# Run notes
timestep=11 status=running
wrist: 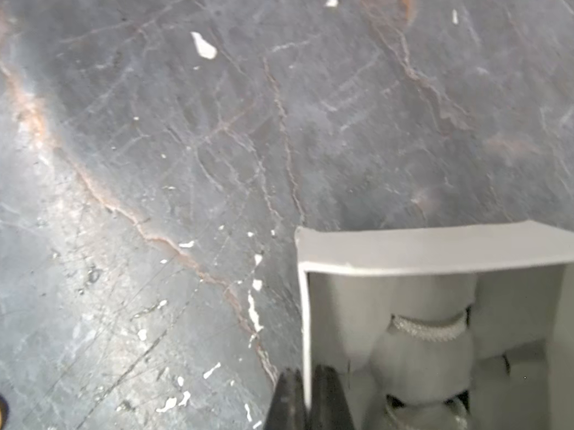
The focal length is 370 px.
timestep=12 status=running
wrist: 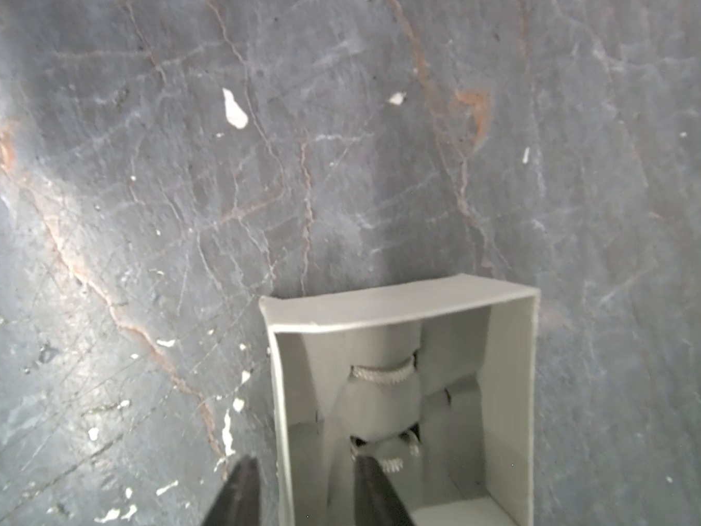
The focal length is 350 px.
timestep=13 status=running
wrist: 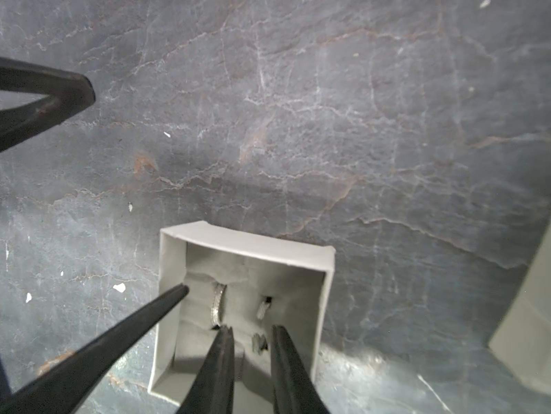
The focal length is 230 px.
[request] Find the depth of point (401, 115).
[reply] I'd say 101 mm.
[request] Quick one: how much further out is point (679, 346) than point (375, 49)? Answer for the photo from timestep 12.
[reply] Point (679, 346) is farther by 47 mm.
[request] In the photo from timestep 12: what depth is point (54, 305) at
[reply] 93 mm or so.
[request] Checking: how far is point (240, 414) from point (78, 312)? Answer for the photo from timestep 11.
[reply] Estimated: 70 mm.
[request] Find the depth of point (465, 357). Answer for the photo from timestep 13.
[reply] Around 101 mm.
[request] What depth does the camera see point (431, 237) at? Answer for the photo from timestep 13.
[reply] I'd estimate 101 mm.
